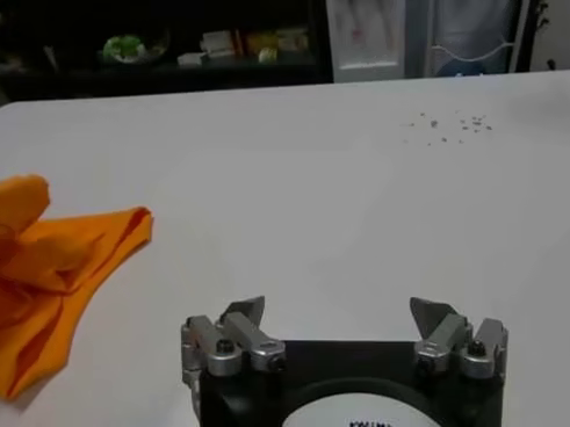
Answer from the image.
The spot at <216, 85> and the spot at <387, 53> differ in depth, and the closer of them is the spot at <387, 53>.
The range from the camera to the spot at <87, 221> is 0.47m.
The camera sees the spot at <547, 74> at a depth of 0.55m.
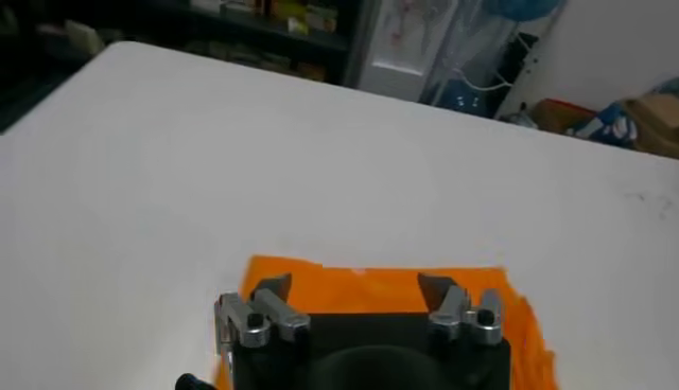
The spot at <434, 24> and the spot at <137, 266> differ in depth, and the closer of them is the spot at <137, 266>.
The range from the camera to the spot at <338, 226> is 0.37m.
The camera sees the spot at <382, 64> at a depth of 1.53m.
